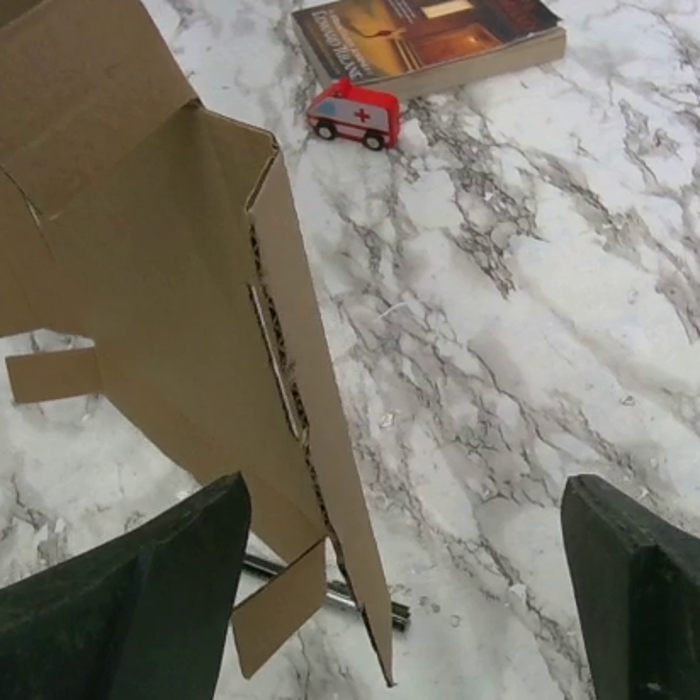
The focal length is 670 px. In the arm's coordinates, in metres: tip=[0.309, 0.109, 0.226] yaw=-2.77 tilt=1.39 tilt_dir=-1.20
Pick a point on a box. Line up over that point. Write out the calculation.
Box: pixel (67, 180)
Spot straight below the gripper: (413, 649)
Gap right in the picture ≈ -0.057 m
Gap up in the picture ≈ 0.034 m
Picture right, in the arm's axes = (cos(yaw), sin(yaw)) = (cos(-2.77), sin(-2.77)) = (-0.932, -0.363)
Picture up, in the arm's axes = (-sin(yaw), cos(yaw)) = (0.363, -0.932)
Move = gap right × picture right + gap up × picture up = -0.057 × (-0.932, -0.363) + 0.034 × (0.363, -0.932) = (0.065, -0.011) m
New position = tip + move = (0.309, 0.109) + (0.065, -0.011) = (0.374, 0.098) m
Length of the move = √(0.065² + (-0.011)²) = 0.066 m
Lined up before moving (within 0.02 m)? 0.066 ≥ 0.02, so no
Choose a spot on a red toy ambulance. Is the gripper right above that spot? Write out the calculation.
Red toy ambulance: pixel (354, 112)
Spot straight below the gripper: (413, 649)
Gap right in the picture ≈ -0.041 m
Gap up in the picture ≈ 0.366 m
Picture right, in the arm's axes = (cos(yaw), sin(yaw)) = (cos(-2.77), sin(-2.77)) = (-0.932, -0.363)
Picture up, in the arm's axes = (-sin(yaw), cos(yaw)) = (0.363, -0.932)
Move = gap right × picture right + gap up × picture up = -0.041 × (-0.932, -0.363) + 0.366 × (0.363, -0.932) = (0.171, -0.326) m
New position = tip + move = (0.309, 0.109) + (0.171, -0.326) = (0.480, -0.217) m
Length of the move = √(0.171² + (-0.326)²) = 0.368 m
Lined up (within 0.02 m)? 0.368 ≥ 0.02, so no
